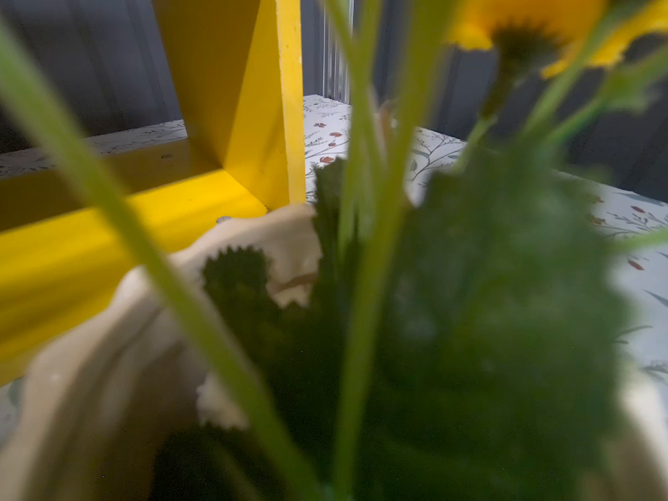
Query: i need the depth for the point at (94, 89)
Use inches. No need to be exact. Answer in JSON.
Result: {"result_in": 13}
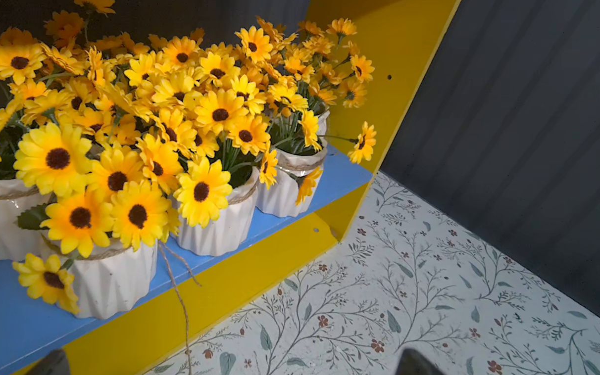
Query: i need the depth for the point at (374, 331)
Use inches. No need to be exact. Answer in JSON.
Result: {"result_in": 20}
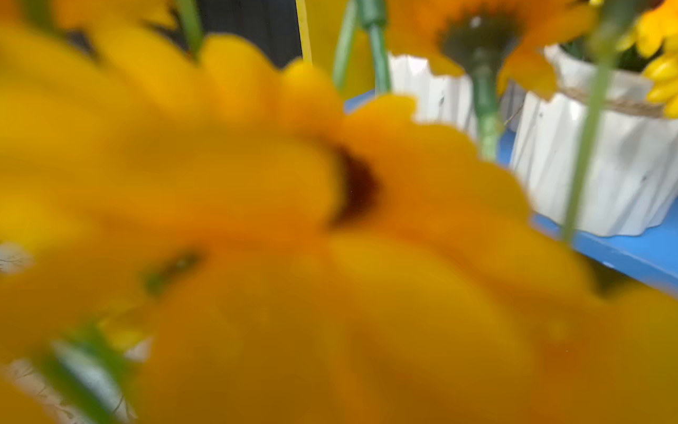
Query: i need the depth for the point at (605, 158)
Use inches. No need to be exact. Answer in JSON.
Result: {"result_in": 6}
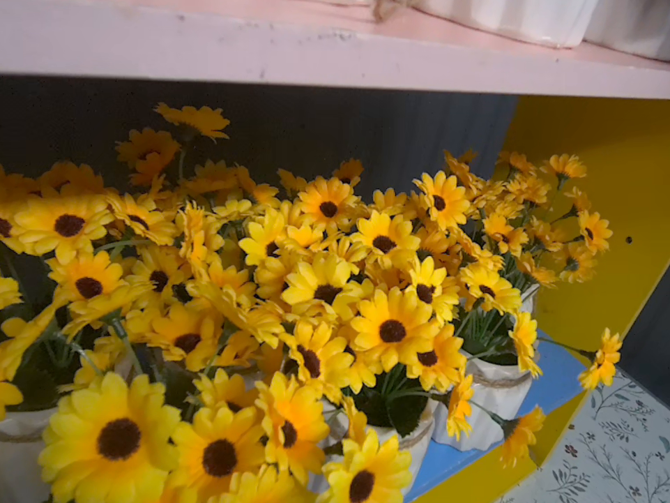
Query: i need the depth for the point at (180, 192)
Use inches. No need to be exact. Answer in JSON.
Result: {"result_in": 11}
